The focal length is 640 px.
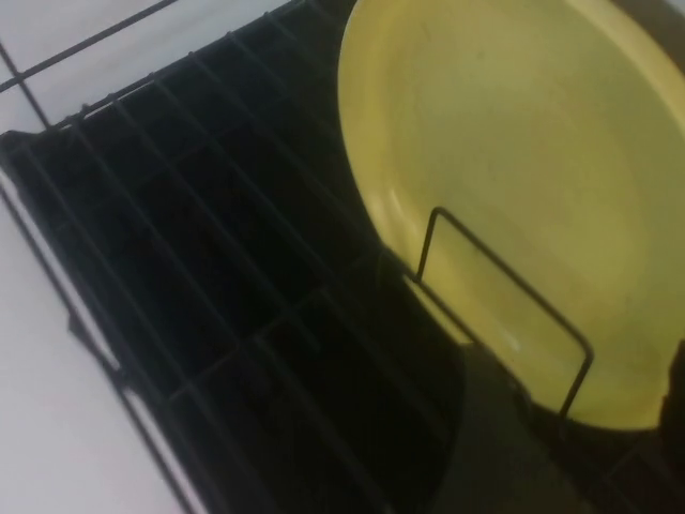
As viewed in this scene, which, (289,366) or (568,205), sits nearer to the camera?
(568,205)

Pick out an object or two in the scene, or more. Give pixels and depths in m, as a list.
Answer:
- pale-yellow plate [514,193]: 0.258 m

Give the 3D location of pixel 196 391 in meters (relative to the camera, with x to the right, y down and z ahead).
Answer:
(-0.068, 0.063, 0.323)

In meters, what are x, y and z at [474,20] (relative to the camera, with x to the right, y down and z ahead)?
(0.048, -0.083, 0.222)

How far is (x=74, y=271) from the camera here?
0.373 metres

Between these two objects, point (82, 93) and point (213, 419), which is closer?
point (213, 419)

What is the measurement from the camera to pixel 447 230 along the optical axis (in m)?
0.310

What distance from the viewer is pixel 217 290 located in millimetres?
352

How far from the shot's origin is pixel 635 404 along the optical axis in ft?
0.818

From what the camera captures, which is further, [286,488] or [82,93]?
[82,93]

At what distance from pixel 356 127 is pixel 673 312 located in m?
0.155

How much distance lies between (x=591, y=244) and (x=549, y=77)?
66 millimetres

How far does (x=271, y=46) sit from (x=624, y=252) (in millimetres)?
303

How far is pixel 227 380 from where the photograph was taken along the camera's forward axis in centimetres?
32.4

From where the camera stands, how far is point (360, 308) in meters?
0.342

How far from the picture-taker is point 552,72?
204mm

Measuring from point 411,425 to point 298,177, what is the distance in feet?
0.537

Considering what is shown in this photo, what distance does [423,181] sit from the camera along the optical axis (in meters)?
0.304
